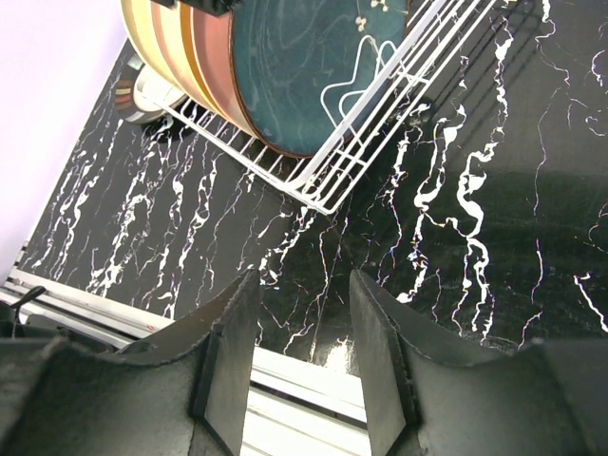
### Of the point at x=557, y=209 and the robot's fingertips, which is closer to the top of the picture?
The point at x=557, y=209

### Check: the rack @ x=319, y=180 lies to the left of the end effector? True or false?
False

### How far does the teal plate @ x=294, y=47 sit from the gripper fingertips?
10 inches

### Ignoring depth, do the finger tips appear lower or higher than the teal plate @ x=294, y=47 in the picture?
Lower

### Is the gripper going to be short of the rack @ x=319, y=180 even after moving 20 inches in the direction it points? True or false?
False

